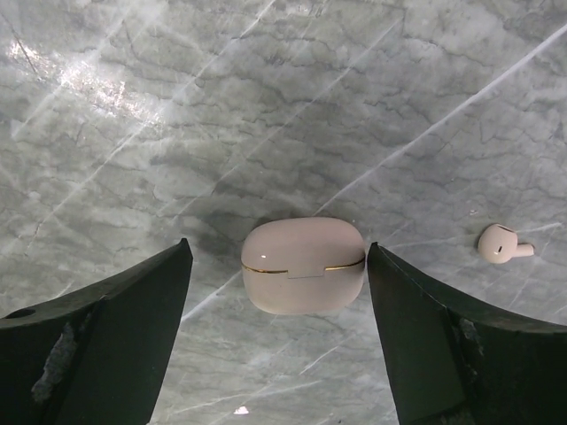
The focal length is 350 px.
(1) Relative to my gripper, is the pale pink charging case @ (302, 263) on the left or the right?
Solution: Right
